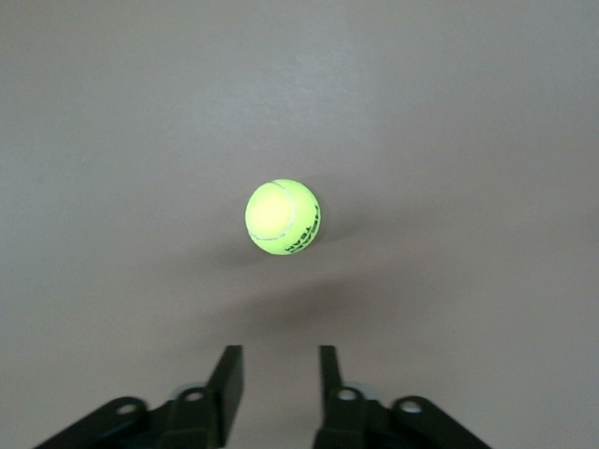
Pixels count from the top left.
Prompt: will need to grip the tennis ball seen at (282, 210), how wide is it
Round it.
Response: For the tennis ball seen at (282, 210), the width is 6 cm.

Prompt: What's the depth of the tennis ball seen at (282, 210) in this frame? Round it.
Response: The camera is separated from the tennis ball seen at (282, 210) by 30 cm.

